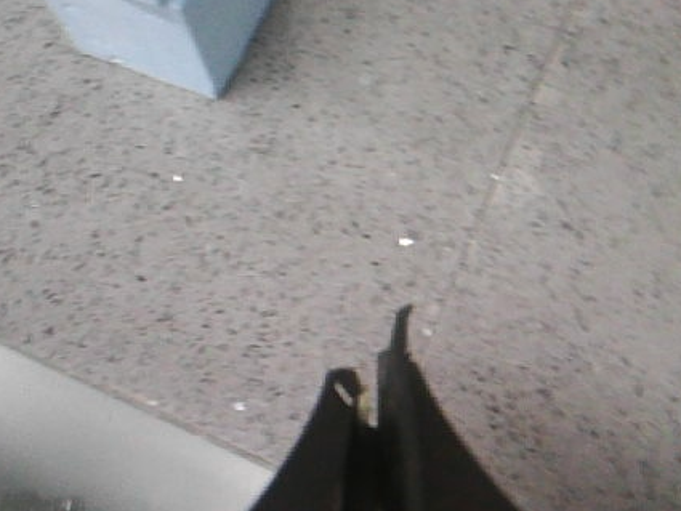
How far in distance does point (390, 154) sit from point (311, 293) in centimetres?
6.0

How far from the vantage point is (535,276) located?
274 millimetres

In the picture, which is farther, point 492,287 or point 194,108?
point 194,108

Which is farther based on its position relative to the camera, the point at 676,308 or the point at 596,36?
the point at 596,36

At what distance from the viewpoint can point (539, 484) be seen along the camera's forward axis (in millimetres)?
254

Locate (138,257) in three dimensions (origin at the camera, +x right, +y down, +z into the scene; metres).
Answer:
(-0.072, 0.000, 0.286)

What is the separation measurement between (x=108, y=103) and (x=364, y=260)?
11.8 centimetres

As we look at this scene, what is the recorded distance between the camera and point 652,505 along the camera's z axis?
0.250 m

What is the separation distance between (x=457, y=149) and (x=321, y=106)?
0.179ft

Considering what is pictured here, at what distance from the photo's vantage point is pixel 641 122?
28.9 cm

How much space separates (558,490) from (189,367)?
12.7 centimetres

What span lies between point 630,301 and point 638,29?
109mm

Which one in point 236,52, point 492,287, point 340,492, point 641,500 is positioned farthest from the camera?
point 236,52

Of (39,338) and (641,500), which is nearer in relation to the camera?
(641,500)

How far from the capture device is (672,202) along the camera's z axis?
0.279 meters

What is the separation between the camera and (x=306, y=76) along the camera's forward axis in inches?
11.98

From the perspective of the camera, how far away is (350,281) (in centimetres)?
27.8

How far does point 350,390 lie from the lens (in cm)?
10.6

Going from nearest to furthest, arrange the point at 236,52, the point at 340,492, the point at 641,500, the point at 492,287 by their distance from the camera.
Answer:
1. the point at 340,492
2. the point at 641,500
3. the point at 492,287
4. the point at 236,52

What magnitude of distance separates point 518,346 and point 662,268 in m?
0.058

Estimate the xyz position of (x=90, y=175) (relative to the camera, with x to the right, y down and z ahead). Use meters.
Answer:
(-0.093, -0.030, 0.298)

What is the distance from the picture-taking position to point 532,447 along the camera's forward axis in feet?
0.845

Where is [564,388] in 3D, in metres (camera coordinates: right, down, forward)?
(0.074, 0.044, 0.262)
